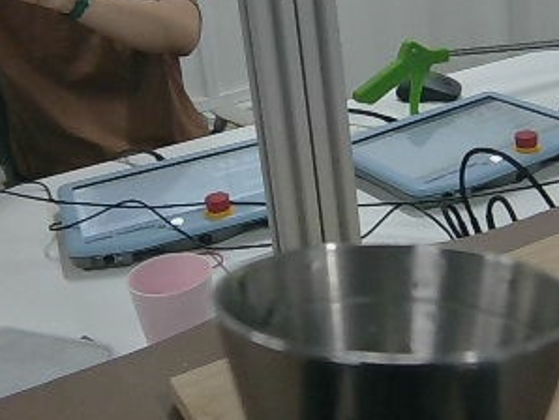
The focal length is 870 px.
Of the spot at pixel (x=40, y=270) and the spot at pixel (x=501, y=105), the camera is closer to the spot at pixel (x=40, y=270).
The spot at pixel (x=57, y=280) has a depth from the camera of 0.98 m.
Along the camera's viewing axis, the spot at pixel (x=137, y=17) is 1.43 m out.
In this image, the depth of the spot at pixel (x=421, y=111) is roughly 1.31 m.
